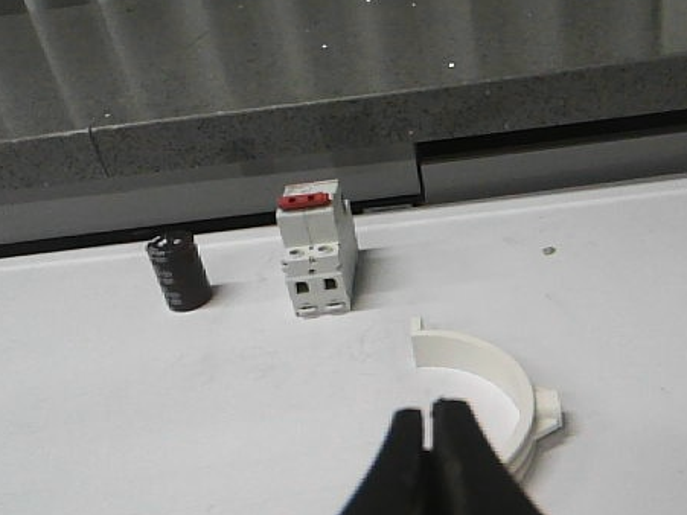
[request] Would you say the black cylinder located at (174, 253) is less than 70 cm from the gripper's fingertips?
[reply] yes
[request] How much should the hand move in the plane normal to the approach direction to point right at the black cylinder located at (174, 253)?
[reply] Move the gripper 16.5 cm to the left and 9.4 cm down.
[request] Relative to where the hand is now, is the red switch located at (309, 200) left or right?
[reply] Should be left.
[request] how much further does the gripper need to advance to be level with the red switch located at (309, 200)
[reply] The red switch located at (309, 200): 34.1 cm.
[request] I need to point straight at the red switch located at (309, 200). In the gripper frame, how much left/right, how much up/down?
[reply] To line the gripper up with the red switch located at (309, 200) in its own frame, it should move 7.5 cm to the left and 5.6 cm down.
